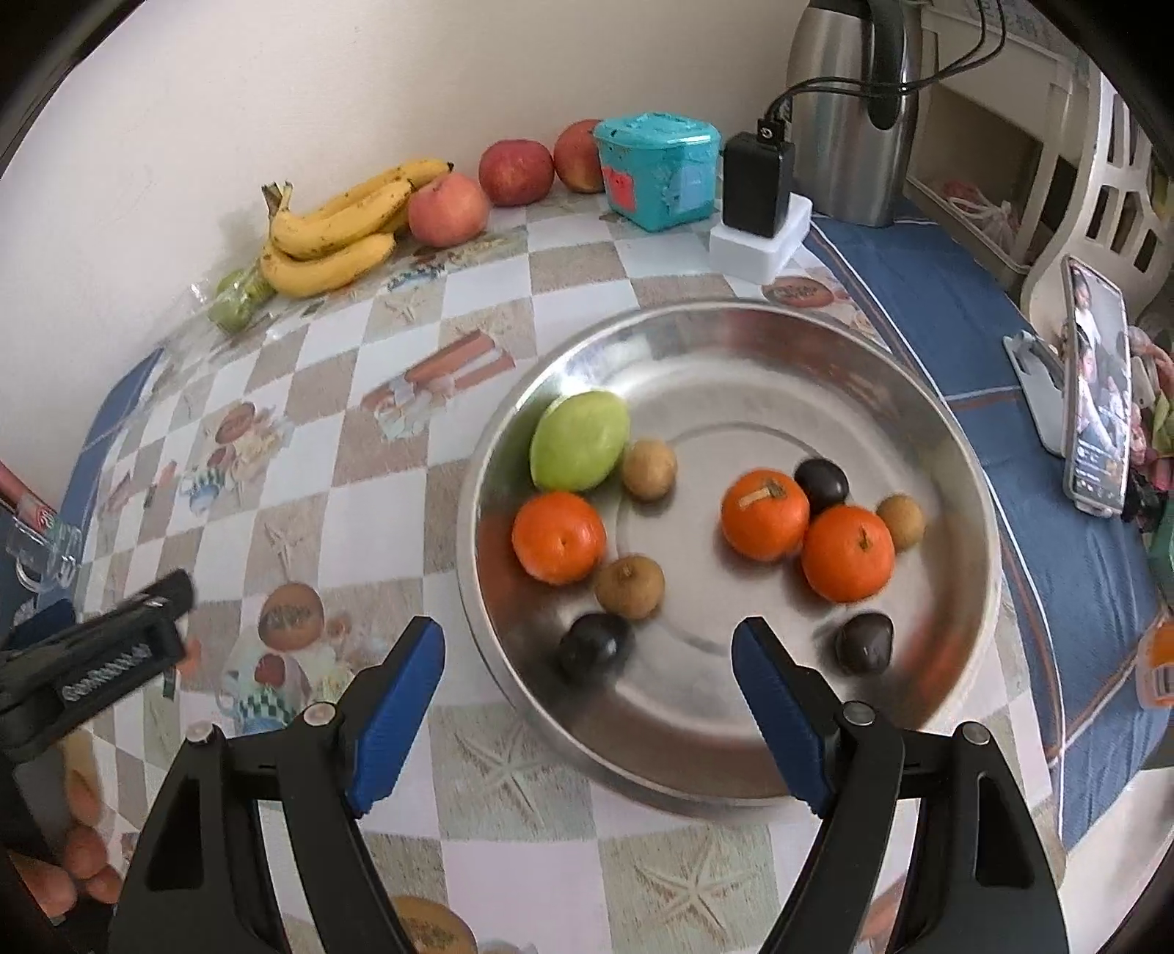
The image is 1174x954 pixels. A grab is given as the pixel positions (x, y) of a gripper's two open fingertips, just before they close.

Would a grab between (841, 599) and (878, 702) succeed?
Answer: No

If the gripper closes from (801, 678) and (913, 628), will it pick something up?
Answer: Yes

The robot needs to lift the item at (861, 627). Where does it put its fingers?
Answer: [[812, 667], [904, 633]]

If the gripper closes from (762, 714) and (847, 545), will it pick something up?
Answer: No

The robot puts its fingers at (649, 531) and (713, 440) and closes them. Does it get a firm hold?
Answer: No

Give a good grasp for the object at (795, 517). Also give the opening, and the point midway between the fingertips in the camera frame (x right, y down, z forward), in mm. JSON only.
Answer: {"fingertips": [[775, 600], [823, 494]], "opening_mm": 55, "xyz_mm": [91, 17, 172]}

